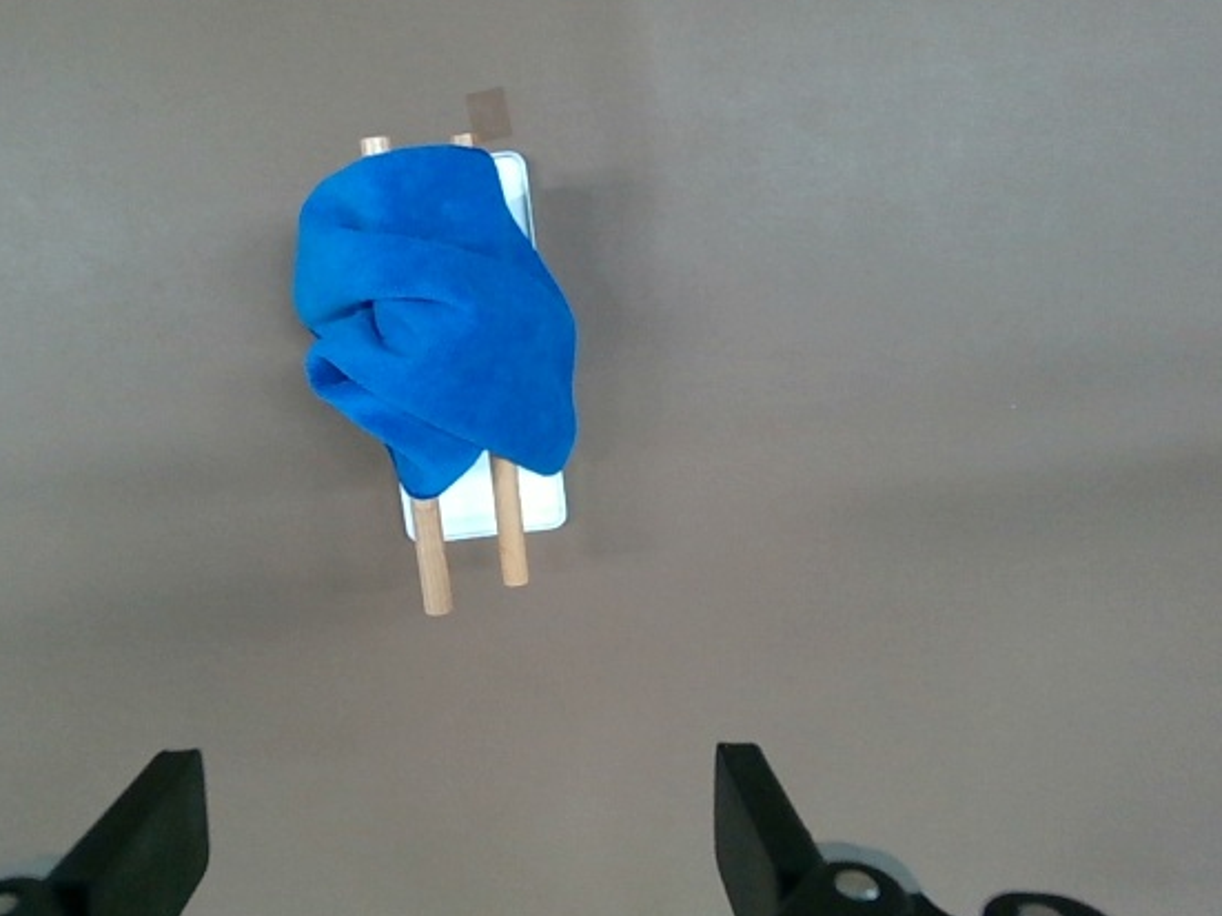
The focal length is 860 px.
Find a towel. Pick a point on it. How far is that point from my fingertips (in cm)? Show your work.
Where the fingertips would meet: pixel (465, 762), depth ~ 16.4 cm
Towel: pixel (435, 311), depth ~ 39.9 cm
Ahead = object depth - fingertip depth = 39.9 - 16.4 = 23.5 cm
Right of the fingertips ~ -2.8 cm
Down from the fingertips ~ -12.1 cm
Total distance = sqrt(ahead**2 + right**2 + down**2) = sqrt(23.5**2 + (-2.8)**2 + (-12.1)**2) = 26.6 cm
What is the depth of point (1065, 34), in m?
0.51
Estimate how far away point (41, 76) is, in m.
0.52
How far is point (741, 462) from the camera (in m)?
0.56
